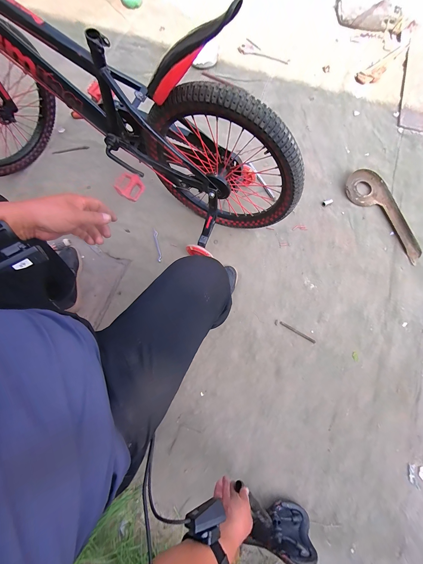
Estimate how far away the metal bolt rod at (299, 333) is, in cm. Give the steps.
Endpoints: (279, 322), (315, 342)
True size ≈ 15.7 cm
Apparent size = √((315 - 279)² + (342 - 322)²) = 41 px
Focal length ≈ 220 px
Depth = focal length · true size / apparent size = 220 · 15.7 / 41 = 84.2 cm
